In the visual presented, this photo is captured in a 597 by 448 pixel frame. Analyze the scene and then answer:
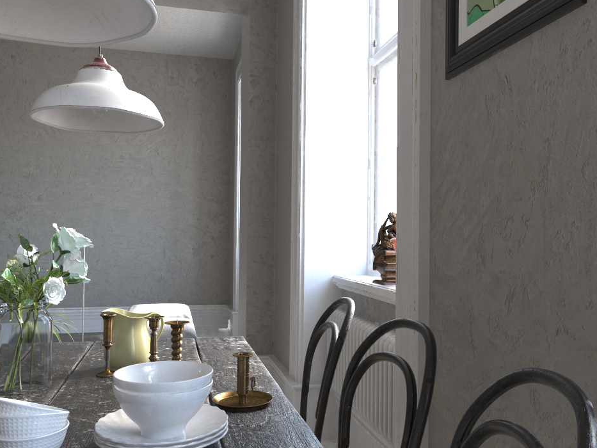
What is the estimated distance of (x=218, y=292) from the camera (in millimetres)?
6938

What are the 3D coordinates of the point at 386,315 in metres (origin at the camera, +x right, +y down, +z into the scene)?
(0.39, 0.40, 2.50)

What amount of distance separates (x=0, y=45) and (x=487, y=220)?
6.69m

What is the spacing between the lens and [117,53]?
6741 mm

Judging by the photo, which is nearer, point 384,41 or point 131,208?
point 384,41

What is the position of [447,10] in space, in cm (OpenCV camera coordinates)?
(39, -56, 149)

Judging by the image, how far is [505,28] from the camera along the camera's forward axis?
48.1 inches

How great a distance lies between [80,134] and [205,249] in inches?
76.4

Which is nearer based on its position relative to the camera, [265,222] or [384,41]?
[384,41]

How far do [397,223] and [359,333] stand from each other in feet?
3.02

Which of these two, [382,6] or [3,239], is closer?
[382,6]

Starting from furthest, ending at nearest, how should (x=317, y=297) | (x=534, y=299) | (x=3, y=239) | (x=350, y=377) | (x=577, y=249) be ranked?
(x=3, y=239)
(x=317, y=297)
(x=350, y=377)
(x=534, y=299)
(x=577, y=249)

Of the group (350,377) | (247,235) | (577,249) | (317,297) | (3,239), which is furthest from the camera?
(3,239)

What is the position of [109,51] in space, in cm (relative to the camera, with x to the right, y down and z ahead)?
(-221, -201, 672)

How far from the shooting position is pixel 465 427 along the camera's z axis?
983mm

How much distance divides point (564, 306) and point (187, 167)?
618cm

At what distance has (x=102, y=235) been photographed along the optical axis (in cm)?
666

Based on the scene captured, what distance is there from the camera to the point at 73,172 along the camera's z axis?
6.61 meters

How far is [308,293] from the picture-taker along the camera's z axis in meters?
3.12

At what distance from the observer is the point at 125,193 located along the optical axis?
6.73 m

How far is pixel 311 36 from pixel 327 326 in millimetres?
1880

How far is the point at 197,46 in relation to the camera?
6.58 m

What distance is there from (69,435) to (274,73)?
3.30 m
